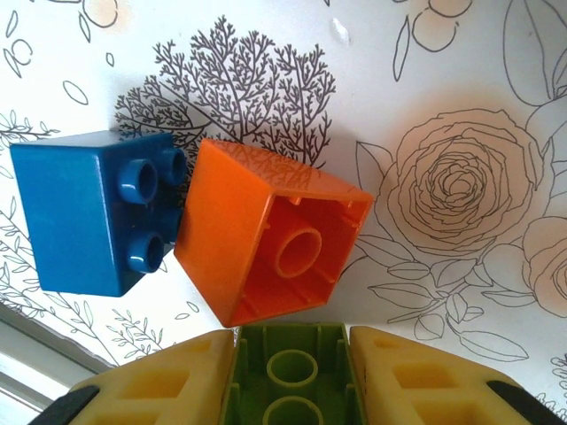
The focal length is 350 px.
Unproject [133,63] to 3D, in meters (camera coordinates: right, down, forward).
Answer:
(-0.039, -0.038, 0.087)

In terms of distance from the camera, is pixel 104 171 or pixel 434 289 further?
pixel 434 289

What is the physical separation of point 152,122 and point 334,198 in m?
0.05

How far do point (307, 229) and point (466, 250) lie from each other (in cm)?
4.7

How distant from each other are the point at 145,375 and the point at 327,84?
3.00 inches

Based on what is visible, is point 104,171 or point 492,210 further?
point 492,210

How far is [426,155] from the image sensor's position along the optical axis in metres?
0.09

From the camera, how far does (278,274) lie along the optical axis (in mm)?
75

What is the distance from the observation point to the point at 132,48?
0.282 feet

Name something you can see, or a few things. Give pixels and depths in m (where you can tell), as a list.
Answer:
- orange brick (266, 239)
- blue brick (89, 222): 0.067 m
- green brick (288, 354): 0.089 m

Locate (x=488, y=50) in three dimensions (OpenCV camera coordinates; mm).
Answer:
(45, -36, 77)

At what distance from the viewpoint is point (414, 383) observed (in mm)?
71

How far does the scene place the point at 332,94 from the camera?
0.08 meters

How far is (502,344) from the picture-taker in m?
0.10

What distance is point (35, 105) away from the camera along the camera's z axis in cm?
9.4

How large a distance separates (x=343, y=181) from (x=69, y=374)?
0.12m

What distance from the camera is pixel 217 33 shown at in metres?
0.08
